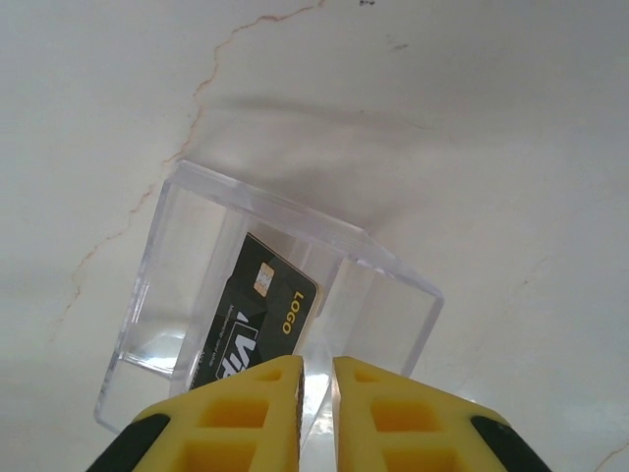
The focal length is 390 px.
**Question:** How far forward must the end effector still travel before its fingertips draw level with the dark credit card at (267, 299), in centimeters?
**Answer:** Around 4.9 centimeters to go.

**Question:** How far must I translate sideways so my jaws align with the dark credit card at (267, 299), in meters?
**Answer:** My estimate is 0.019 meters to the left.

